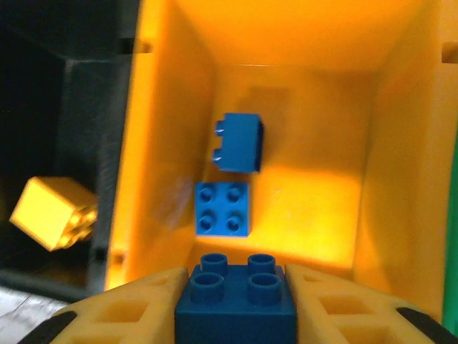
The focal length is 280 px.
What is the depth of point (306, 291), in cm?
7.1
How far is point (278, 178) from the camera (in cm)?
17.6
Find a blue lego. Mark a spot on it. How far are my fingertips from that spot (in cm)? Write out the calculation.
Where the fingertips would meet: pixel (234, 278), depth ≈ 9.3 cm
Blue lego: pixel (236, 309), depth ≈ 6.9 cm
Forward = object depth − fingertip depth = 6.9 − 9.3 = -2.4 cm
Right of the fingertips ≈ 0.0 cm
Down from the fingertips ≈ -0.2 cm
Total distance = √(forward² + right² + down²) = √((-2.4)² + 0.0² + (-0.2)²) = 2.4 cm
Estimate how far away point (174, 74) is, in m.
0.128
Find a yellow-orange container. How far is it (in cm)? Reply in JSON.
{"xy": [300, 79], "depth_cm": 17.4}
